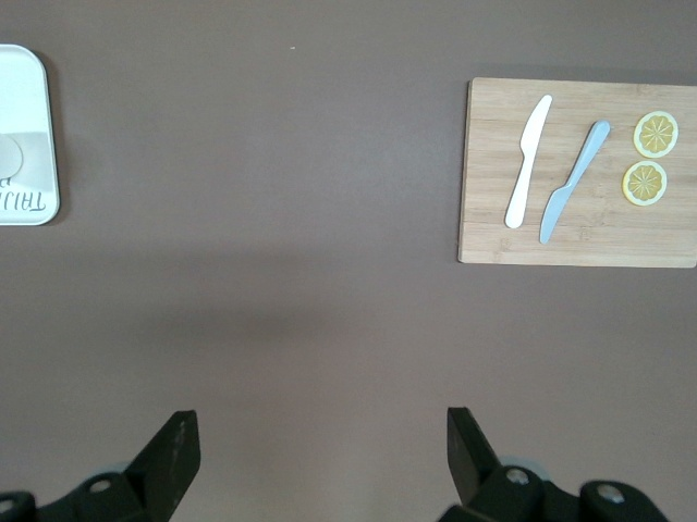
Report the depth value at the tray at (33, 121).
0.531m
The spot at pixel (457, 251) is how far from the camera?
0.574m
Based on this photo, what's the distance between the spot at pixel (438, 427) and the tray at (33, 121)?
0.684m
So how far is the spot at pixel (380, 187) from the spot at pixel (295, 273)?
0.162m
